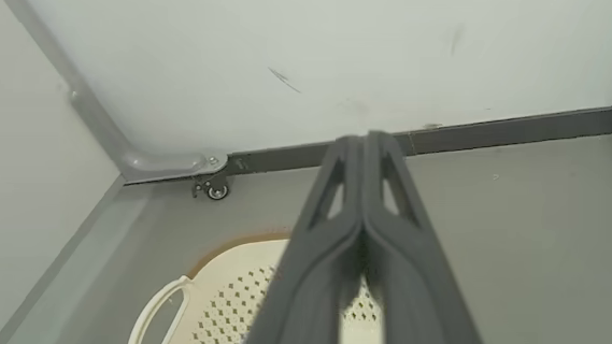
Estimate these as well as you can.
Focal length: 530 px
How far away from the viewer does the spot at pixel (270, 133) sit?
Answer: about 854 millimetres
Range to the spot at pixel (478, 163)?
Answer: about 741 millimetres
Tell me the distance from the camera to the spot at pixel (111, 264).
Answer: about 887 millimetres
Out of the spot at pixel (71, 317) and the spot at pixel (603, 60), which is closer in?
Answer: the spot at pixel (603, 60)
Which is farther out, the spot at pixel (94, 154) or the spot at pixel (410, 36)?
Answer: the spot at pixel (94, 154)
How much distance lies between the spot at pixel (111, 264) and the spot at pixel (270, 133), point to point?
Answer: about 332 millimetres
